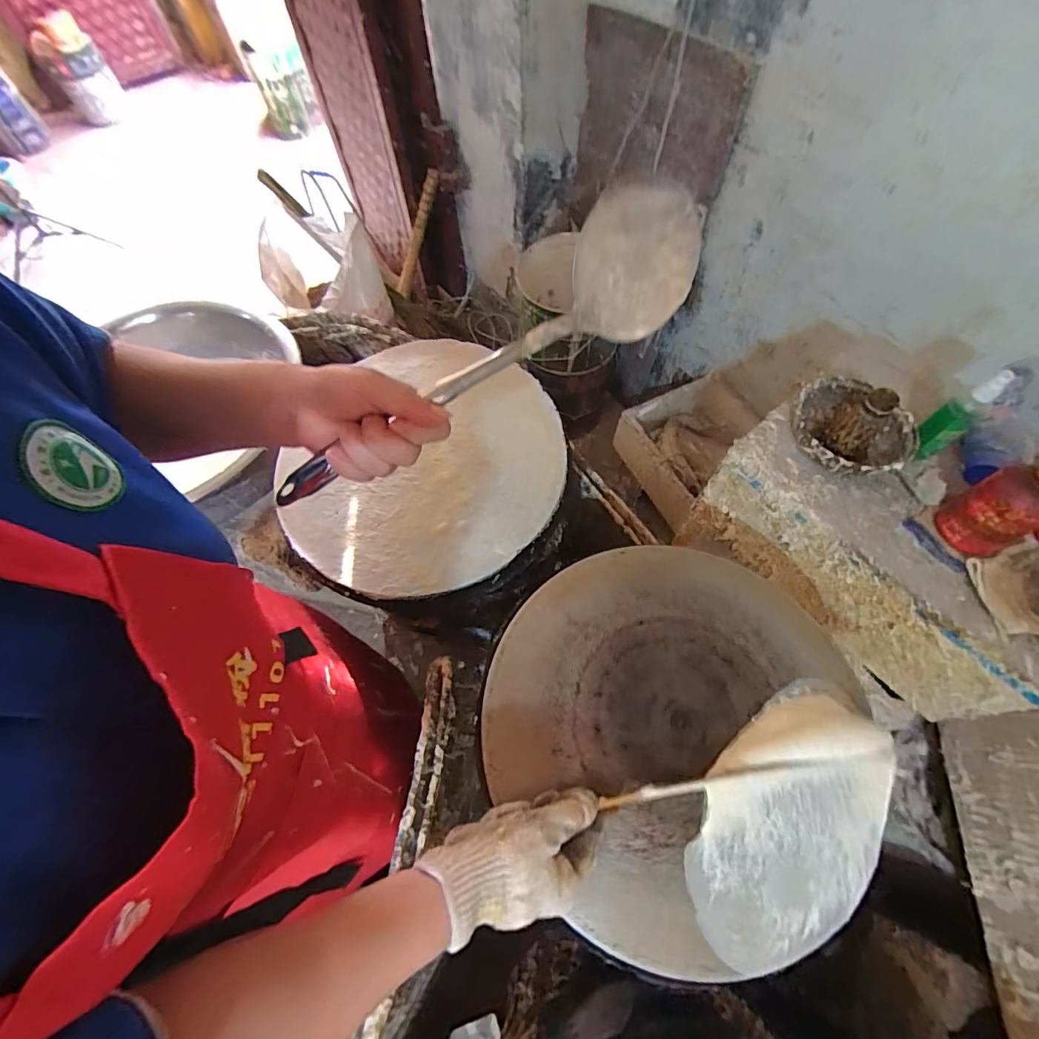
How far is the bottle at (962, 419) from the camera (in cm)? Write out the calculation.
Edges: (914, 448), (1022, 376)
Physical span ≈ 15.9 cm
Span in the image = sqrt((1022 - 914)^2 + (448 - 376)^2) = 130 px
Focal length ≈ 470 px
Depth = focal length * physical span / span in the image = 470 * 15.9 / 130 = 57.5 cm
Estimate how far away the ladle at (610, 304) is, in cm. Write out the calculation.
Edges: (282, 507), (647, 181)
Physical span ≈ 34.1 cm
Span in the image = sqrt((647 - 282)^2 + (507 - 181)^2) = 489 px
Depth = focal length * physical span / span in the image = 470 * 34.1 / 489 = 32.8 cm
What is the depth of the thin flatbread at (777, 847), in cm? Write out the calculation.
Edges: (834, 691), (740, 976)
Physical span ≈ 26.5 cm
Span in the image = sqrt((834 - 740)^2 + (976 - 691)^2) = 300 px
Depth = focal length * physical span / span in the image = 470 * 26.5 / 300 = 41.5 cm
